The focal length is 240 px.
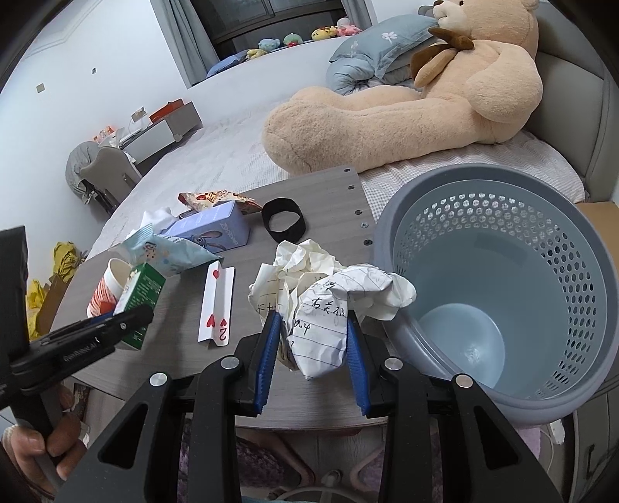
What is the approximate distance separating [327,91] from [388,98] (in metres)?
0.187

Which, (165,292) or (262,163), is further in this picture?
(262,163)

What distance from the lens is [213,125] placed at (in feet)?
4.617

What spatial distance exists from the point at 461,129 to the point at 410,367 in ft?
1.852

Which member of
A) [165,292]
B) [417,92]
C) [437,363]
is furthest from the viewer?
[417,92]

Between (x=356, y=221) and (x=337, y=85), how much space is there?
38.43 inches

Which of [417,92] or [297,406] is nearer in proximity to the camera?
[297,406]

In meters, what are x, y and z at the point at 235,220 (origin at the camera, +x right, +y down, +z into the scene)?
(-0.080, -0.047, 0.243)

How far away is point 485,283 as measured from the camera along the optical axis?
30.5 centimetres

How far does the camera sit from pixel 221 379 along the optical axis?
6.6cm

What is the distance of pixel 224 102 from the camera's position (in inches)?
55.13

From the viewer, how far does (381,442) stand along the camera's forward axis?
20.73 inches

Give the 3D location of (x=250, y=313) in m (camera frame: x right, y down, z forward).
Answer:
(-0.053, 0.043, 0.201)

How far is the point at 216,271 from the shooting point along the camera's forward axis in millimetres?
223

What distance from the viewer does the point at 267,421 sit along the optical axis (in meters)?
0.138

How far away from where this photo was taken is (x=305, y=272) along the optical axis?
13.4 cm

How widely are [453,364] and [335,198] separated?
8.66 inches

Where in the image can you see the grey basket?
(581, 239)
